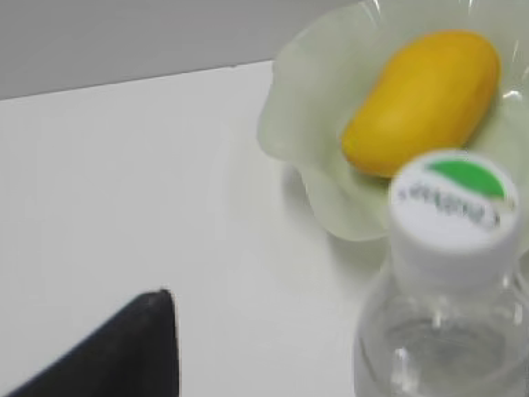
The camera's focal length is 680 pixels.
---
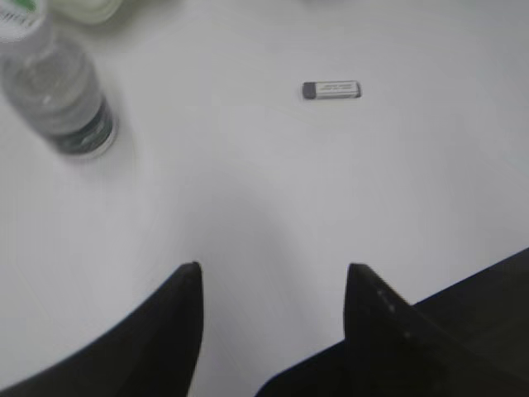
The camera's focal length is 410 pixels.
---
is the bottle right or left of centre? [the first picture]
Right.
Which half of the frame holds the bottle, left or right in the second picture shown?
Left.
